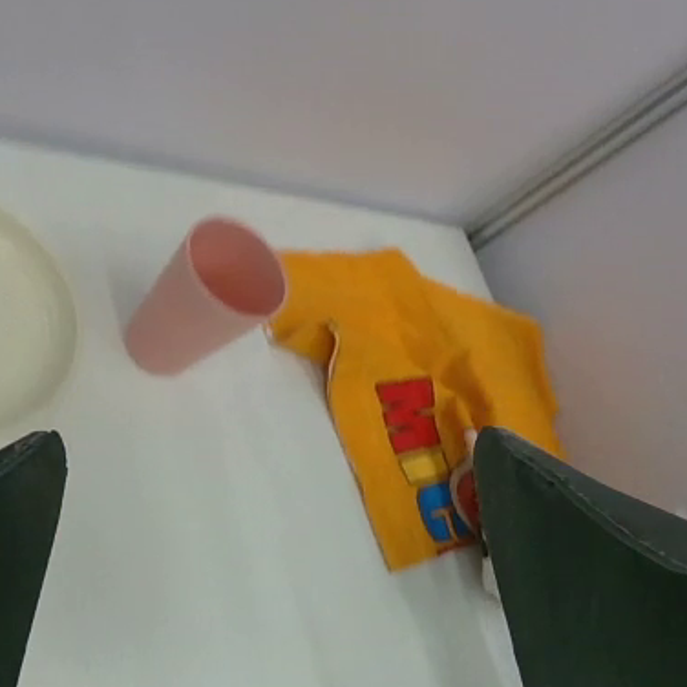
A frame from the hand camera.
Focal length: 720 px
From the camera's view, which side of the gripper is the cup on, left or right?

Left.

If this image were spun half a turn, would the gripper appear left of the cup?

Yes.

